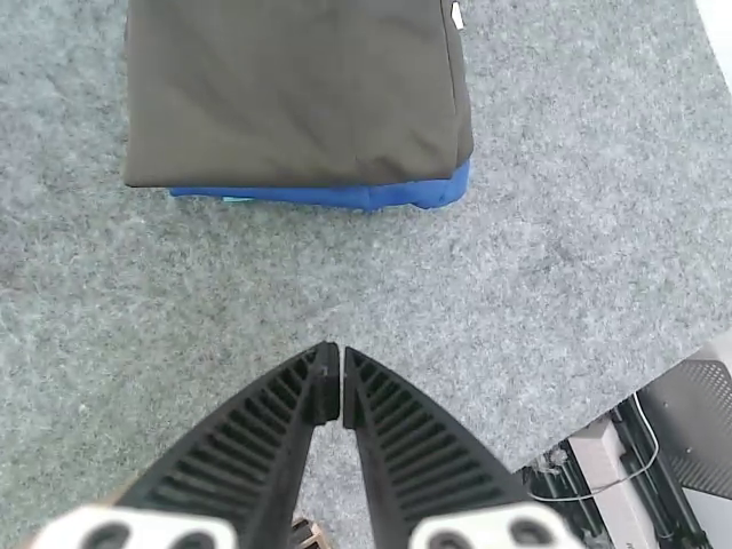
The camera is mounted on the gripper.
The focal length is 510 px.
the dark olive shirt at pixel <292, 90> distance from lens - 0.225 meters.
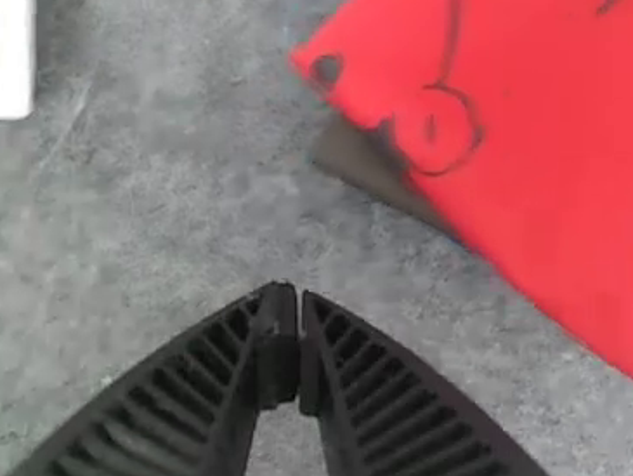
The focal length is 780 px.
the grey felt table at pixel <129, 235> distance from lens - 0.262 meters.
